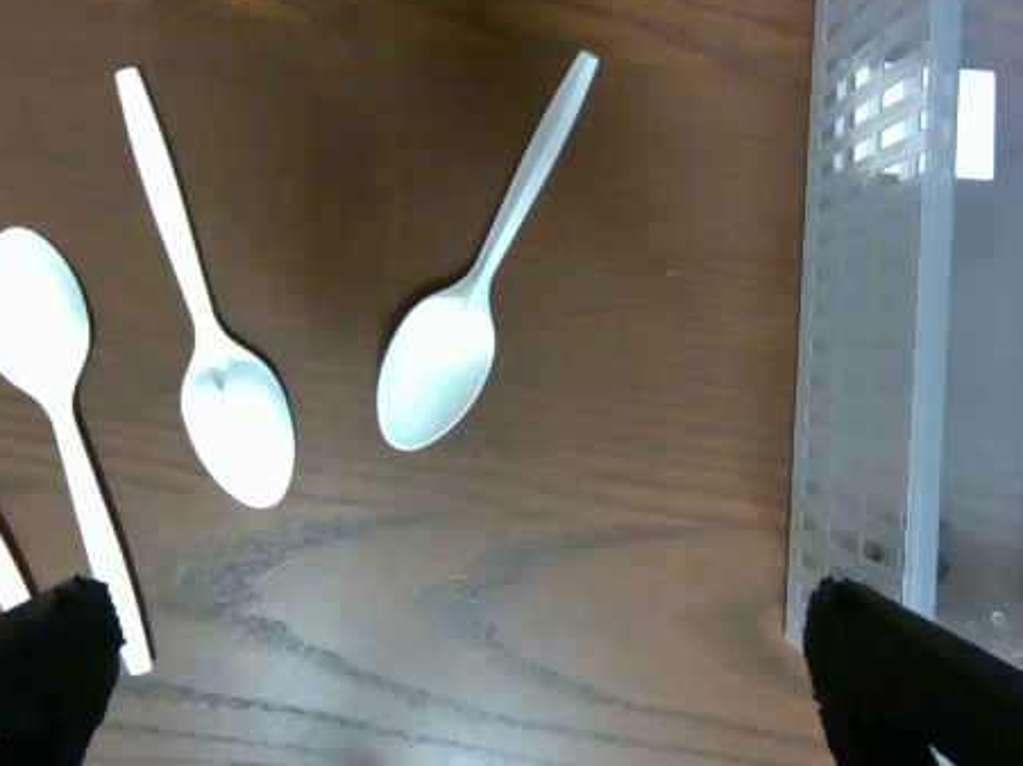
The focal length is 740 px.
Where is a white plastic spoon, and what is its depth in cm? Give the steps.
Position in the image: (234, 402)
Endpoints: (122, 70), (267, 506)
Apparent size = √((267 - 122)² + (506 - 70)²) = 459 px
True size ≈ 17.2 cm
Depth = focal length × true size / apparent size = 740 × 17.2 / 459 = 27.7 cm
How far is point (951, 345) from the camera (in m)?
0.30
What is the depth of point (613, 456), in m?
0.29
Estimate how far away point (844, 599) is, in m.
0.09
